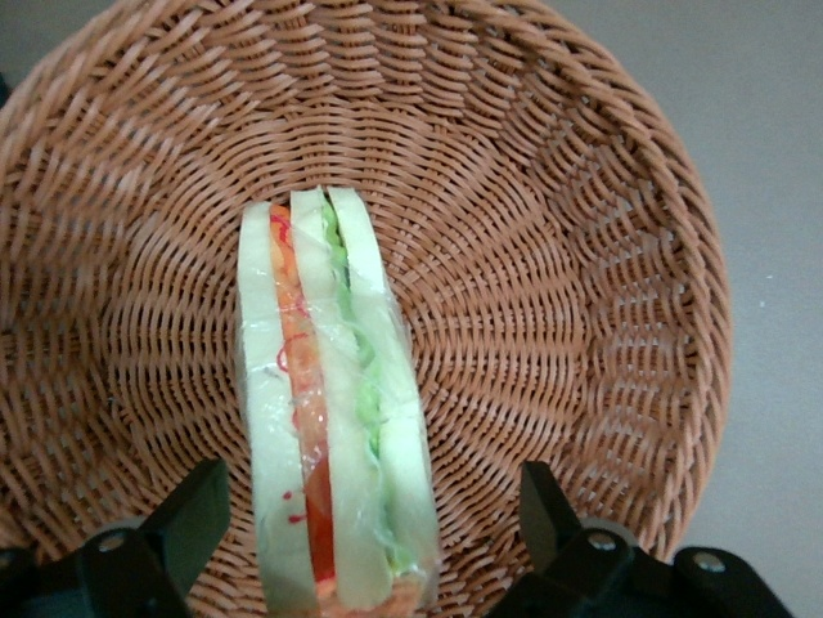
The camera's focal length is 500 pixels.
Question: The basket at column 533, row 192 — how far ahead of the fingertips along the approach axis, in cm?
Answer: About 7.8 cm.

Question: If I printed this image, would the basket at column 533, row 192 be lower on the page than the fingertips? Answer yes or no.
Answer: No.

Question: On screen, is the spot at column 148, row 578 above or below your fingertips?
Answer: Below.

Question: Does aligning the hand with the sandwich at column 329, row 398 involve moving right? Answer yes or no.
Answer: No.

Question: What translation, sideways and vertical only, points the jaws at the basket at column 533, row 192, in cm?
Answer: 6.6 cm to the right, 9.6 cm up.

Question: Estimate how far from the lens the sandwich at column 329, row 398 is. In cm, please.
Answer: About 13.9 cm.

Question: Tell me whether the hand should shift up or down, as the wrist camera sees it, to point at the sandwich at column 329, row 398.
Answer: Up.

